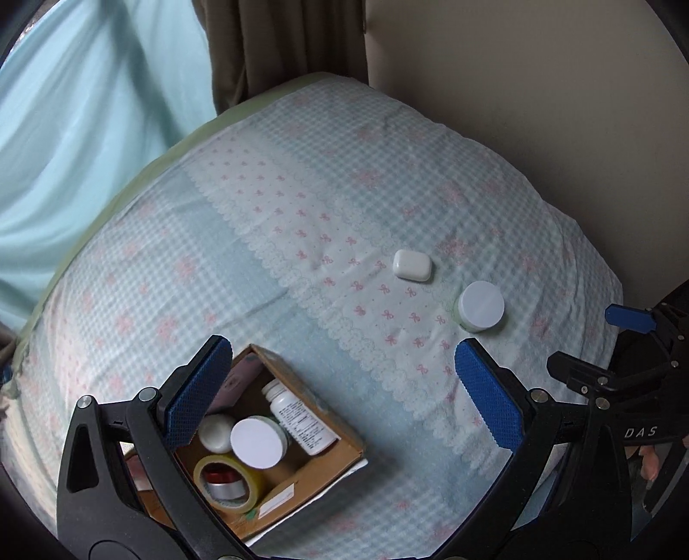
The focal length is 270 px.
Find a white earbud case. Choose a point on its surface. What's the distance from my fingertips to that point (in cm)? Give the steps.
Where the fingertips would meet: at (344, 333), depth ≈ 13.1 cm
White earbud case: at (412, 265), depth ≈ 38.2 cm
Ahead = object depth - fingertip depth = 38.2 - 13.1 = 25.1 cm
Right of the fingertips ≈ 10.0 cm
Down from the fingertips ≈ -3.3 cm
Straight-line distance = √(ahead² + right² + down²) = √(25.1² + 10.0² + (-3.3)²) = 27.2 cm
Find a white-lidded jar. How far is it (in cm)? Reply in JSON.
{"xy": [259, 444], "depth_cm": 24.9}
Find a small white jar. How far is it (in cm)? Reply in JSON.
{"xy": [216, 432], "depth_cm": 26.0}
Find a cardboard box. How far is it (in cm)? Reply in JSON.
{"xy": [345, 446], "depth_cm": 24.6}
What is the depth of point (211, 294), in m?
0.38
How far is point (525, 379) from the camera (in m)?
0.31
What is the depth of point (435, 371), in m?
0.33
